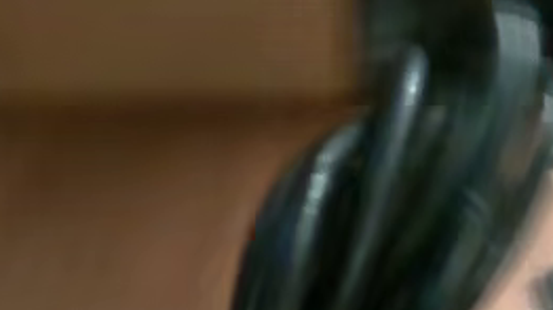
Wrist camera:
How far away does the spot at pixel x=58, y=254 sit from the point where this was shot in m? -> 0.723 metres.
From the camera's point of view, which is nearer: the spot at pixel x=148, y=24 or the spot at pixel x=321, y=237? -> The spot at pixel x=321, y=237.
Estimate how far the spot at pixel x=490, y=260 lies from the spot at pixel x=119, y=294 in the physical scene. Answer in m. -> 0.604 metres.
I need to know which of the spot at pixel x=539, y=292 and the spot at pixel x=408, y=247 is farther from the camera. -> The spot at pixel x=539, y=292.
What depth would a depth sensor at the camera report for the spot at pixel x=490, y=260 in m? -> 0.111 metres.
